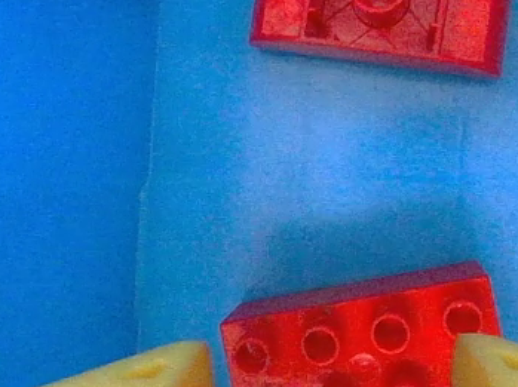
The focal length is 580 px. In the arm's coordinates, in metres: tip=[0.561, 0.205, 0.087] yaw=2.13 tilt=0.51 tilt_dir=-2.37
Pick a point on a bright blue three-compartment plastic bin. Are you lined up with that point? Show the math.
Bright blue three-compartment plastic bin: at (89, 174)
Spot straight below the gripper: (353, 309)
Offset right in the image ≈ -0.058 m
Offset up in the image ≈ 0.033 m
Image right, in the arm's axes = (cos(yaw), sin(yaw)) = (cos(2.13), sin(2.13)) = (-0.531, 0.848)
Image up, in the arm's axes = (-sin(yaw), cos(yaw)) = (-0.848, -0.531)
Move = offset right * image right + offset up * image up = -0.058 * (-0.531, 0.848) + 0.033 * (-0.848, -0.531) = (0.003, -0.067) m
Target = tip + move = (0.561, 0.205) + (0.003, -0.067) = (0.564, 0.138) m
Length of the move = sqrt(0.003^2 + (-0.067)^2) = 0.067 m
Lined up (within 0.02 m)? 0.067 >= 0.02, so no
